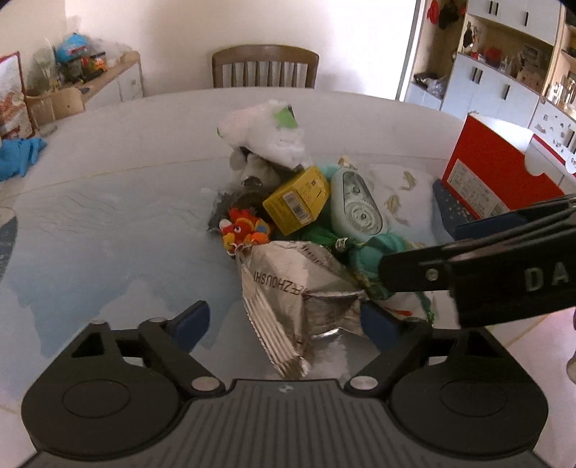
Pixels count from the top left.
Between point (x=339, y=342) and the foil bag at (x=299, y=299), what's the distance? Round it. Say it as you would aloud. Seven centimetres.
Camera-to-foil bag at (x=299, y=299) range? Round it. Say it as you would aloud. Thirteen centimetres.
From the camera, how far is point (x=152, y=152)? Round it. Say it as you would aloud. Thirty-two centimetres.
What's the distance to point (x=308, y=67) from the camera position? Round it. Say it as you would aloud. One hundred centimetres.
Let me know the depth of point (x=339, y=342). Round it. Say it as you would aloud. Eighteen centimetres.
Depth to point (x=160, y=194), please. Round it. Say it as you would aloud. Twenty-six centimetres.
